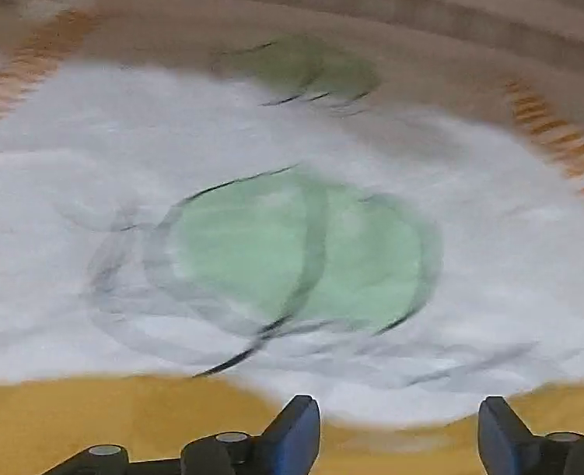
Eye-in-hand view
[request] Camera-to-bed located at 17,242 range?
[reply] 17.0 inches
[request] Which is closer: pixel 344,293, pixel 162,14?
[reply] Pixel 344,293
[request] How far is the bed located at 17,242 located from pixel 447,153?
[reply] 21.2 inches
[request] What is the distance between the camera and pixel 108,385?
[reply] 12.1 inches
[request] Tell me how far into the scene pixel 144,307 sits, measured from the camera.
[reply] 15.3 inches
[request] How do pixel 494,253 and pixel 498,45 compare, which is closer to the camera?
[reply] Pixel 494,253
